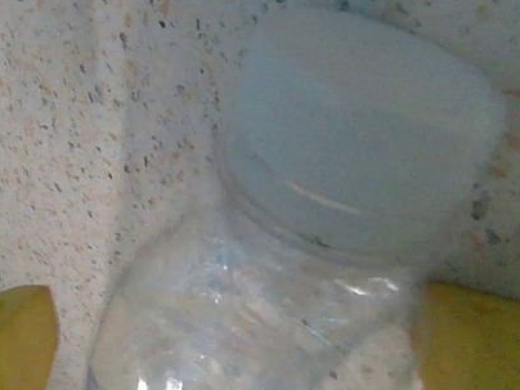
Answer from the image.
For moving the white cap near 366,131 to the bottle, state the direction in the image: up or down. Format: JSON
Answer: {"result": "down"}
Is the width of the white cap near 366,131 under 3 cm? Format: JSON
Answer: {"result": false}
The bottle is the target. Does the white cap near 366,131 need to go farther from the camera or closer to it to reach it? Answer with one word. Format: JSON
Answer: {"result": "farther"}
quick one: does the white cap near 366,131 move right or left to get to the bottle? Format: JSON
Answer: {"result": "left"}
